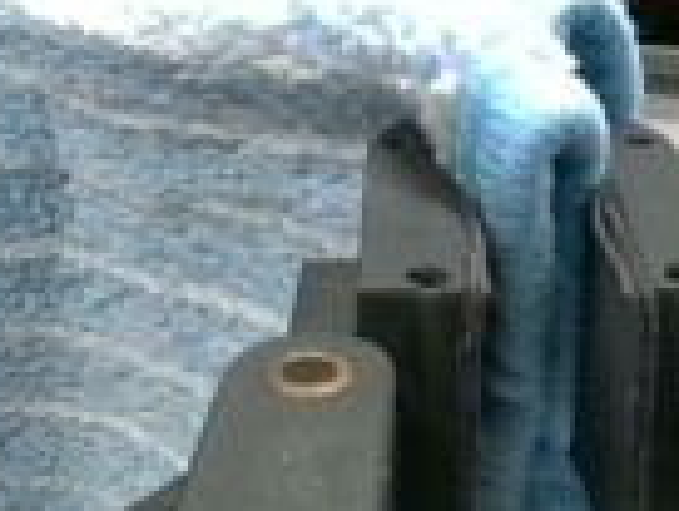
Distance of the point at [17, 424] from camera < 30 cm? Format: JSON
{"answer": true}
Would you say the point at [255, 106] or the point at [676, 195] is farther from the camera? Format: JSON
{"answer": "point at [255, 106]"}
Compare the depth of the point at [641, 195] and the point at [309, 448]; which is closer to the camera? Format: JSON
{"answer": "point at [309, 448]"}
What's the depth of the point at [215, 66] in this frame (cm)? No need to be exact. Format: JSON
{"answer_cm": 14}
